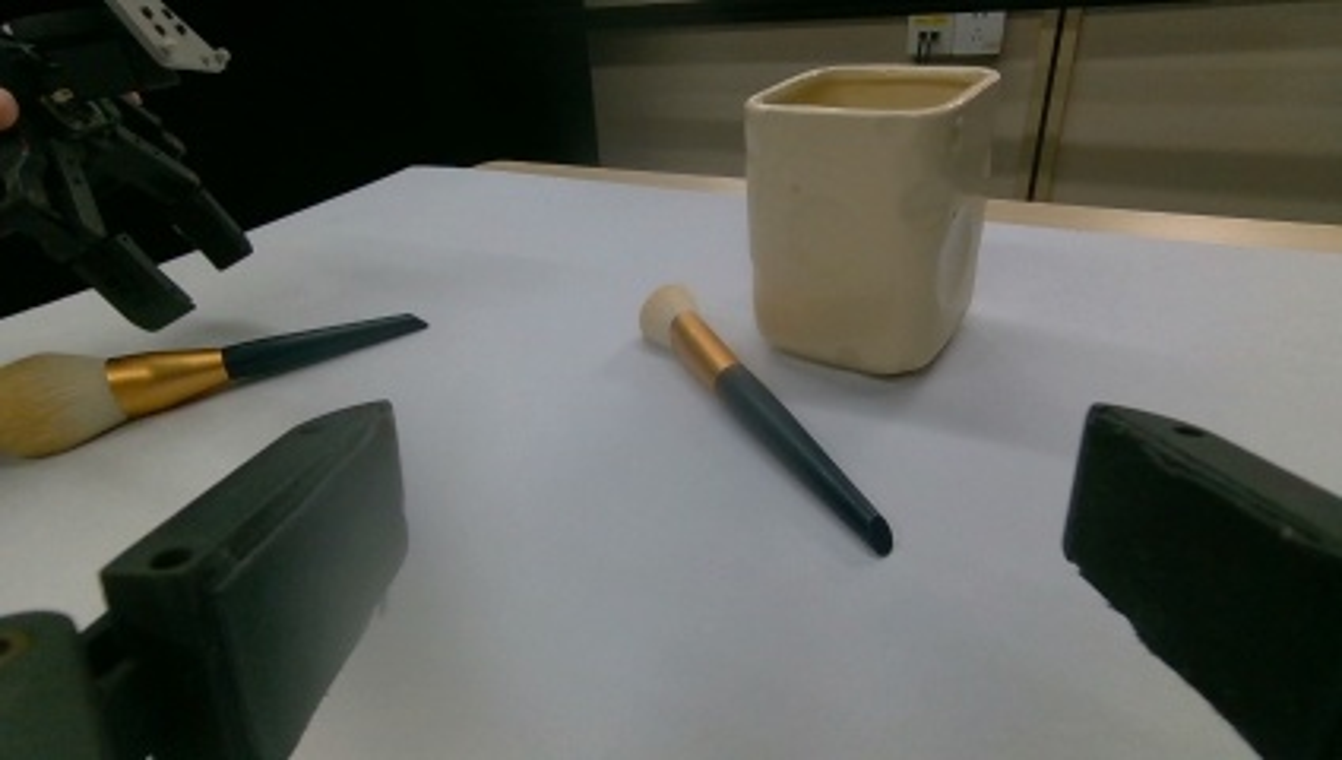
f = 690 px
A grasp on the cup at pixel (x=868, y=134) requires a jaw opening of about 8.9 centimetres.
The 3D distance between the large makeup brush at pixel (x=672, y=324) and the cup at pixel (x=868, y=134) comes to 11.9 centimetres.
Between the cup at pixel (x=868, y=134) and the large makeup brush at pixel (x=672, y=324), the lens is nearest to the cup.
